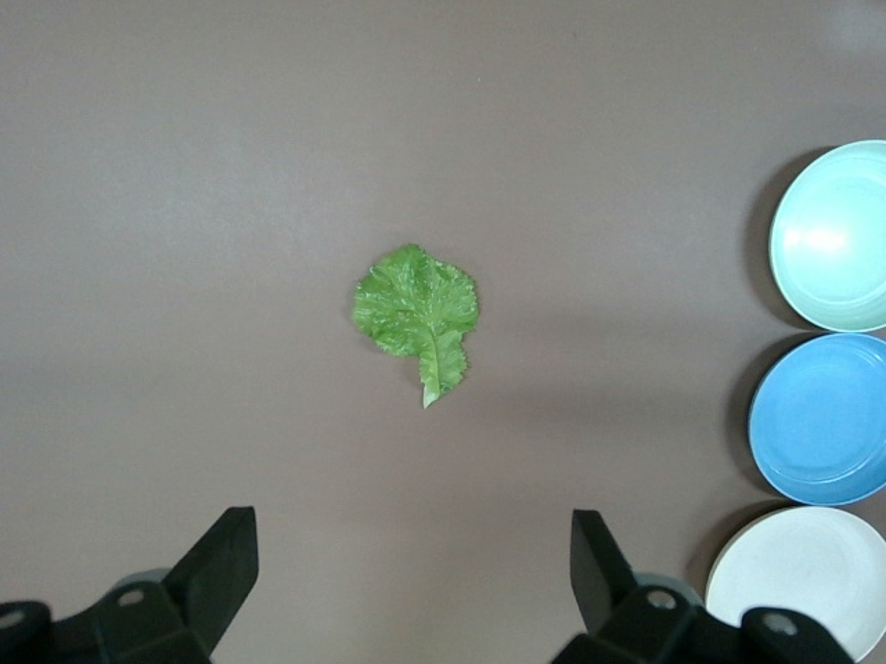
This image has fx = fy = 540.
Input: How long is a straight line from the fingertips to the leaf at [417, 307]? Measure in mm.
Output: ~406 mm
